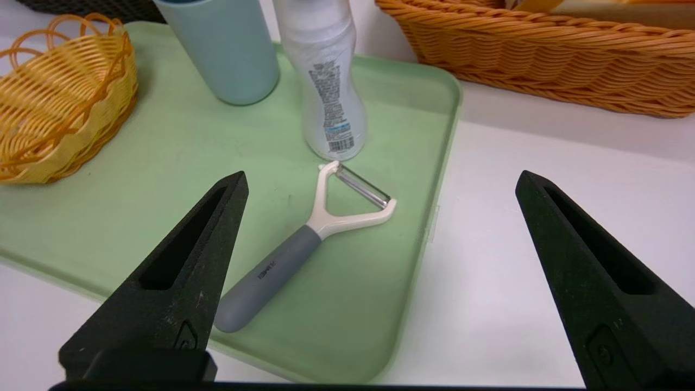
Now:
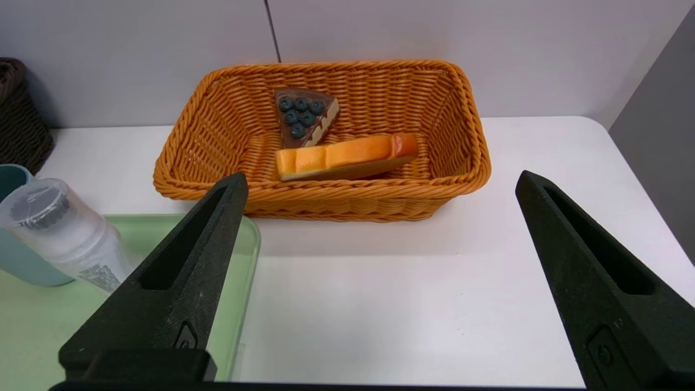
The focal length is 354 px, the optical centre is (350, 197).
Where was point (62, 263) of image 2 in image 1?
[305, 44]
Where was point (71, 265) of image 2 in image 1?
[313, 51]
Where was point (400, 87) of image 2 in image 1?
out of view
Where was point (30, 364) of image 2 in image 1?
[219, 172]
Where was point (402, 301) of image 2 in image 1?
[640, 204]
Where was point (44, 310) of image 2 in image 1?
[228, 126]
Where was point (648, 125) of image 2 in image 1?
out of view
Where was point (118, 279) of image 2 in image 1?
[340, 90]
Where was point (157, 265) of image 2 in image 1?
on the gripper
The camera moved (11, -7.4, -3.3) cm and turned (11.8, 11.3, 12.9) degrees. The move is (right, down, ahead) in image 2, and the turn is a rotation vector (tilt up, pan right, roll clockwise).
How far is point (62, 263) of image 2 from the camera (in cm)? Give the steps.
In image 1: (305, 44)
Lens distortion: small
Corrected for the turn = (305, 44) rotated by (-11.8, -11.3, -12.9) degrees = (211, 140)
Shift in x = 211 - 62 = 149 px
Pixels from centre = 211 - 350 = -139 px
Depth = (focal length * move right - pixels from centre * move ahead) / shift = (354 * 11 - (-139) * (-3.3)) / 149 = (3894 - 458.7) / 149 = 3435.3 / 149 = 23.1 cm
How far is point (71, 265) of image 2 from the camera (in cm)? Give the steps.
In image 1: (313, 51)
Lens distortion: small
Corrected for the turn = (313, 51) rotated by (-11.8, -11.3, -12.9) degrees = (221, 145)
Shift in x = 221 - 71 = 150 px
Pixels from centre = 221 - 350 = -129 px
Depth = (focal length * move right - pixels from centre * move ahead) / shift = (354 * 11 - (-129) * (-3.3)) / 150 = (3894 - 425.7) / 150 = 3468.3 / 150 = 23.1 cm
